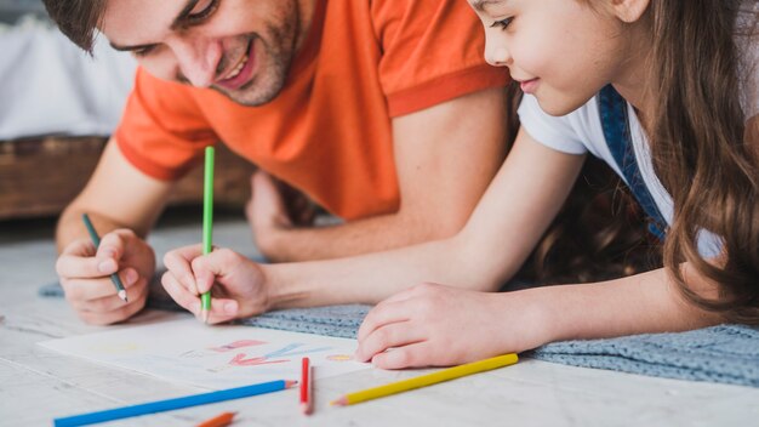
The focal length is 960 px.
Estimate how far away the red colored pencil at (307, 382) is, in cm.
92.4
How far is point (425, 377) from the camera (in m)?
0.942
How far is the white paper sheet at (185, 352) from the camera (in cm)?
113.4
